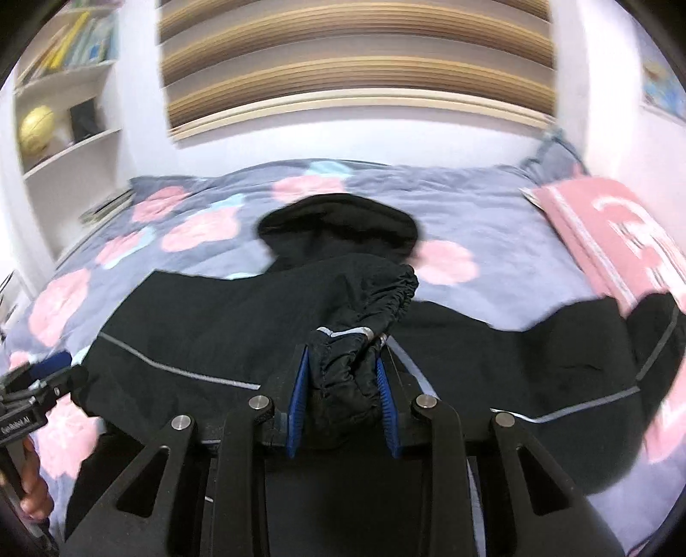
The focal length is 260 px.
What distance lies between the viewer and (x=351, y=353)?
111 millimetres

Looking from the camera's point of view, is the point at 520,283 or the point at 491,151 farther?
the point at 491,151

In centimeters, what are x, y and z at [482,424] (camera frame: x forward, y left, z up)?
(6.7, -4.4, -4.4)

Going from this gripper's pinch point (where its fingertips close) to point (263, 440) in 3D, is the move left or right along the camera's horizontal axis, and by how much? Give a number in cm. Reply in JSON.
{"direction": "left", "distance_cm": 2.4}

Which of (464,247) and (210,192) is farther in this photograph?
(210,192)

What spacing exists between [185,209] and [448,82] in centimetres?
93.6

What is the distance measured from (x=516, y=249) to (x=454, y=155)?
46.3cm

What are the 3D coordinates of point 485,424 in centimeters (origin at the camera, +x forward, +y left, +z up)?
(6.7, -4.5, -4.5)

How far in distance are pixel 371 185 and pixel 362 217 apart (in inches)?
12.48

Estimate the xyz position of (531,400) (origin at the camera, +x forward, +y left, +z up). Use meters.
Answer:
(0.210, -0.204, -0.125)

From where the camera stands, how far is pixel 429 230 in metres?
0.529

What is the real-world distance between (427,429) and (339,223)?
0.418 m

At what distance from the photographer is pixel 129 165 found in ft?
2.789

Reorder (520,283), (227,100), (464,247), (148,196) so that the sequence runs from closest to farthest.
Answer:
(520,283), (464,247), (227,100), (148,196)

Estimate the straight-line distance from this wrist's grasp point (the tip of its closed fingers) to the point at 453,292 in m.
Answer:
0.308

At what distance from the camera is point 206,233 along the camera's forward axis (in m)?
0.581

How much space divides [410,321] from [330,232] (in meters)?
0.227

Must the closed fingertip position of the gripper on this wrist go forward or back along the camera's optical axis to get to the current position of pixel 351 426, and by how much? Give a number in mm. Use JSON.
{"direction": "back", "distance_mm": 27}

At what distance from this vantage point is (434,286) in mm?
398

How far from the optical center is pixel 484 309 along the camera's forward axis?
35.1 cm

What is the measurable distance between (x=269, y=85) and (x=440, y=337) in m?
0.844

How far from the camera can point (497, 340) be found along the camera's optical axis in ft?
0.947

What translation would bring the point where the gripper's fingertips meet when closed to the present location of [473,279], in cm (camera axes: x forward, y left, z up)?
(27.3, -21.7, 4.5)

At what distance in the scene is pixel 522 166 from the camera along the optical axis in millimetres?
691

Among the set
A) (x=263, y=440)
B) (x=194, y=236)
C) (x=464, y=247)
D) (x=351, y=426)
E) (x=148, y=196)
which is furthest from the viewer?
(x=148, y=196)

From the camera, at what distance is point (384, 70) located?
585 mm

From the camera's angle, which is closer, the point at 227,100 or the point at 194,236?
the point at 194,236
